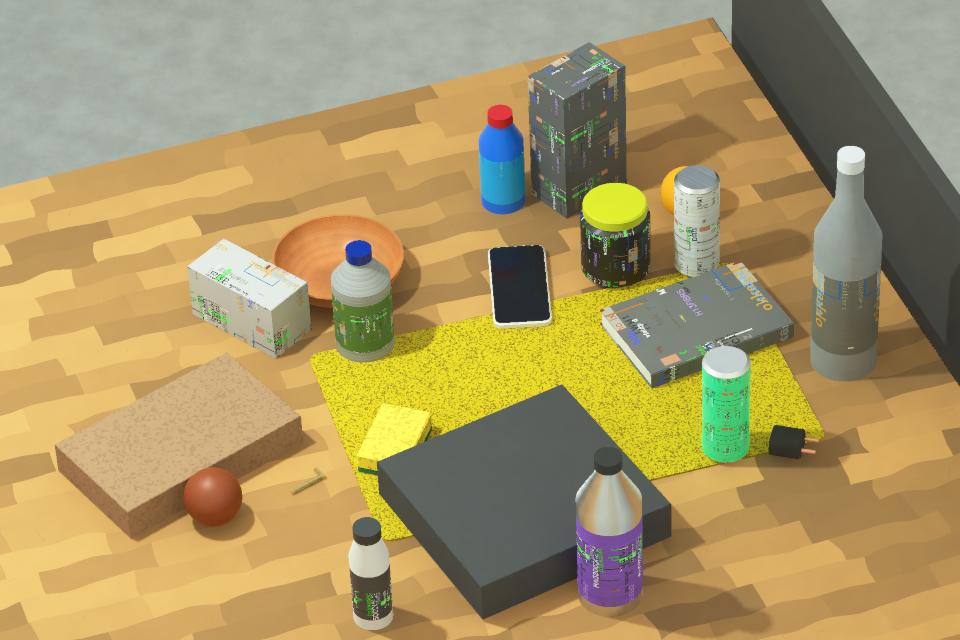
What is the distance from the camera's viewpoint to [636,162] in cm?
459.1

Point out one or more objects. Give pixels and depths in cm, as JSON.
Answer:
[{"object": "can", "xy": [726, 404], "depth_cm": 411.7}]

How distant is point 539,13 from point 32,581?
7.938 ft

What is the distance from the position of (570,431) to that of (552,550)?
187mm

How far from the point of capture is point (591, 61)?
444.8cm

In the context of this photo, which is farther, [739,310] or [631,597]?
[739,310]

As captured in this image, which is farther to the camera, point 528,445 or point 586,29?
point 586,29

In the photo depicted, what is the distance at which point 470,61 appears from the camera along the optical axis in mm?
6197

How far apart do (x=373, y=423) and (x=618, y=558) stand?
393 mm

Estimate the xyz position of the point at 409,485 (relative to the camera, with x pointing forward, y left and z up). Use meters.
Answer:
(4.098, 0.077, -0.181)

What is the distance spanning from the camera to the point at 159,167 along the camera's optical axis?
461.6 cm

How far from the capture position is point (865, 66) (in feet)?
14.60

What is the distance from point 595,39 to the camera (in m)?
6.23

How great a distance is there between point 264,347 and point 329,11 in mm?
2047

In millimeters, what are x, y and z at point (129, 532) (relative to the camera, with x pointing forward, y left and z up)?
(4120, 385, -233)

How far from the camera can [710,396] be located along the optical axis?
411.9 centimetres

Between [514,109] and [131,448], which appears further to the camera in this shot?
[514,109]

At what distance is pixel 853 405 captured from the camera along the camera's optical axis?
4.25 metres
